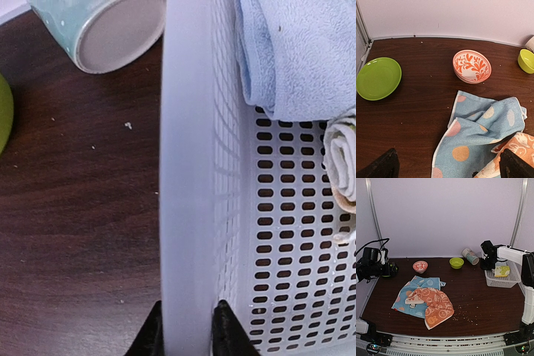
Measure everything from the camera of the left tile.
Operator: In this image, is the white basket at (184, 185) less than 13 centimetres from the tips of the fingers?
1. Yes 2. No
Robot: 1.
